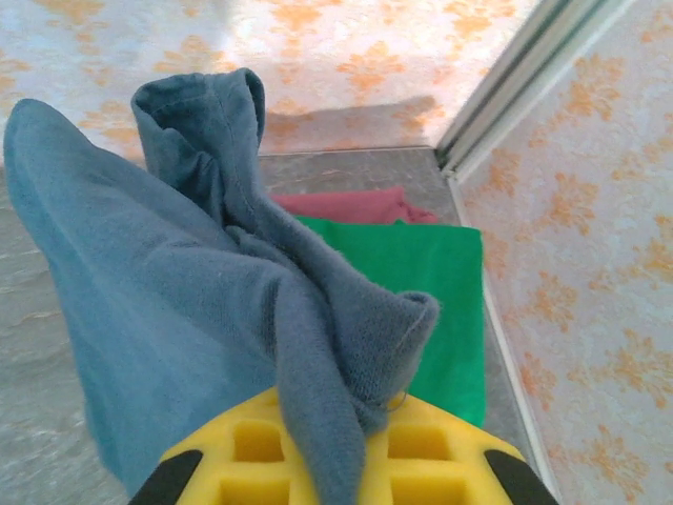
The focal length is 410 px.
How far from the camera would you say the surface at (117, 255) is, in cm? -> 11.1 cm
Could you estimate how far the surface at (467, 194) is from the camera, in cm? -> 49.8 cm
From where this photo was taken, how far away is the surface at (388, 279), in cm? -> 32.4 cm
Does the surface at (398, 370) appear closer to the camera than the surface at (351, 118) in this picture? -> Yes
